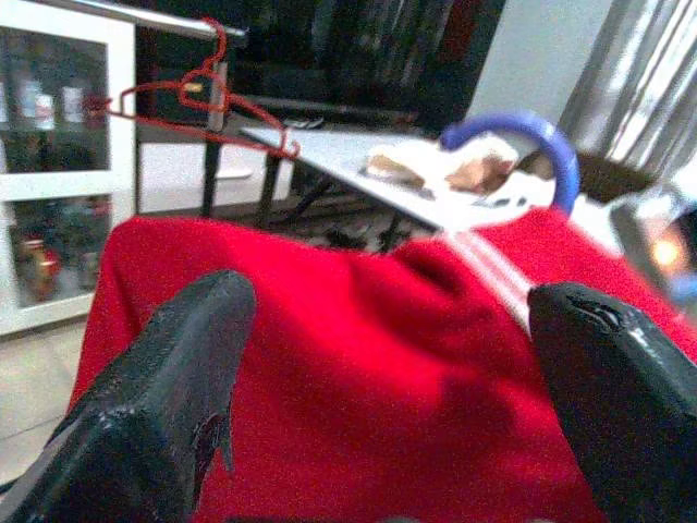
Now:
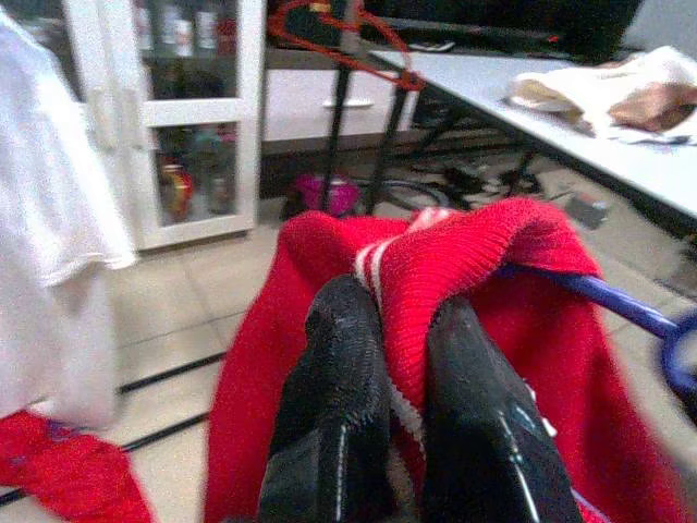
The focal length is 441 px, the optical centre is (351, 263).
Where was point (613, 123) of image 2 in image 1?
[449, 189]
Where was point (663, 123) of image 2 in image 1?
[487, 189]
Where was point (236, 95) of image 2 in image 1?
[108, 168]
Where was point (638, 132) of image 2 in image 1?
[468, 196]
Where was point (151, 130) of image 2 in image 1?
[8, 204]
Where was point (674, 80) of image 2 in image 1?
[491, 154]
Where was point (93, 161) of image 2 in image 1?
out of view
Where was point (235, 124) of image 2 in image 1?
[107, 197]
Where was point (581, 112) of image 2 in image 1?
[422, 181]
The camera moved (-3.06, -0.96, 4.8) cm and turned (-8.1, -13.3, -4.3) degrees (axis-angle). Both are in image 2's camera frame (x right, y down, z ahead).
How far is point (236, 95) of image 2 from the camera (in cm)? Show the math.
In image 1: (108, 168)
Lens distortion: small
Without the rotation = (108, 168) rotated by (8.1, 13.3, 4.3) degrees = (231, 99)
Parallax in x = 231 - 236 = -5 px, too small to triangulate
Depth ≈ 106.3 cm
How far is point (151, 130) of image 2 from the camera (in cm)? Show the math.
In image 1: (8, 204)
Lens distortion: small
Without the rotation = (8, 204) rotated by (8.1, 13.3, 4.3) degrees = (149, 132)
Parallax in x = 149 - 151 = -2 px, too small to triangulate
Depth ≈ 100.3 cm
